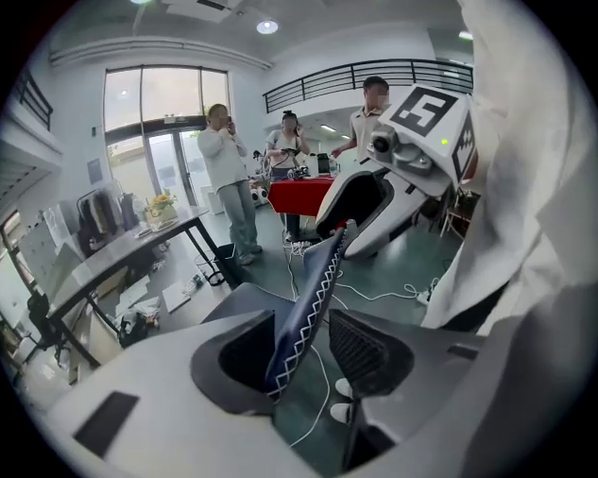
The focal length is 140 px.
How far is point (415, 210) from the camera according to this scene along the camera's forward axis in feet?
0.324

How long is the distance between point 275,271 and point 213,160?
119.2cm

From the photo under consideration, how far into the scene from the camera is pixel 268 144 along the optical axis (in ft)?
4.700

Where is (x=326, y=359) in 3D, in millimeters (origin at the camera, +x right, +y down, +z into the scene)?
(165, 737, 710)

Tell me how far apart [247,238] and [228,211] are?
0.365 metres

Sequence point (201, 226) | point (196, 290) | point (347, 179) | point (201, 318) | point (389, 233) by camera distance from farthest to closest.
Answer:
point (196, 290) → point (201, 318) → point (201, 226) → point (347, 179) → point (389, 233)

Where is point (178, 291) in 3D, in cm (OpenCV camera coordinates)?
(-122.7, 53.4, 114.8)

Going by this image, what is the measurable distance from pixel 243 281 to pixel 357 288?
103.7cm

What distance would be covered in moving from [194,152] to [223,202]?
352.1cm

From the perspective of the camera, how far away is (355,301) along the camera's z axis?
99.2 cm

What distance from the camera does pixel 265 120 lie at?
4.142 meters

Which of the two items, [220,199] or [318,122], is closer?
[220,199]

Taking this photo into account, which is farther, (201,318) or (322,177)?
(322,177)

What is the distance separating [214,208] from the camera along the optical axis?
3.319 m

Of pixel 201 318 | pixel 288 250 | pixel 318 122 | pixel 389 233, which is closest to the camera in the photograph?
pixel 389 233

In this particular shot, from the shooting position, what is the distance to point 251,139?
4.049 meters

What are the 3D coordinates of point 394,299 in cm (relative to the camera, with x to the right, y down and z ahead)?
(74.4, 47.9, 94.1)

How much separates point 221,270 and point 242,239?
380mm

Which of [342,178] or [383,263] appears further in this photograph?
[383,263]

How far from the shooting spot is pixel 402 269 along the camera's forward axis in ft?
3.910

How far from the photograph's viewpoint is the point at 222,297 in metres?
1.142

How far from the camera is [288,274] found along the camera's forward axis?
1.324 meters

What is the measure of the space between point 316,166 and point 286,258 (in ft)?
3.565
